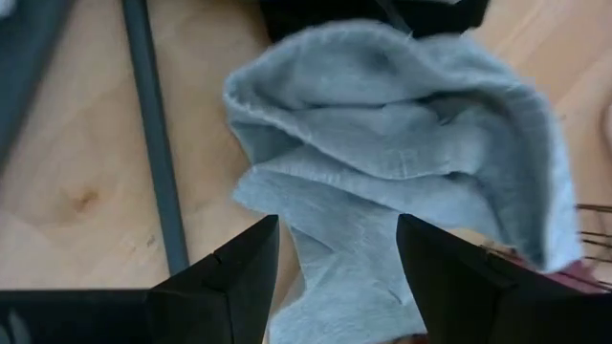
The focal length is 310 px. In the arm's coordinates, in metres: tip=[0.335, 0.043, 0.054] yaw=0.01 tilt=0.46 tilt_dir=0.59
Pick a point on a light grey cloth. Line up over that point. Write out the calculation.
Light grey cloth: pixel (383, 143)
Going straight down, the gripper lands at: (297, 203)
Offset right in the picture ≈ 0.029 m
Offset up in the picture ≈ 0.028 m
Picture right, in the arm's axes = (cos(yaw), sin(yaw)) = (cos(0.01), sin(0.01)) = (1.000, 0.010)
Picture up, in the arm's axes = (-sin(yaw), cos(yaw)) = (-0.010, 1.000)
Move = offset right × picture right + offset up × picture up = 0.029 × (1.000, 0.010) + 0.028 × (-0.010, 1.000) = (0.029, 0.028) m
Goal = tip + move = (0.335, 0.043) + (0.029, 0.028) = (0.364, 0.071) m
Distance to move = √(0.029² + 0.028²) = 0.040 m
Lined up to begin with (within 0.02 m)? 0.040 ≥ 0.02, so no
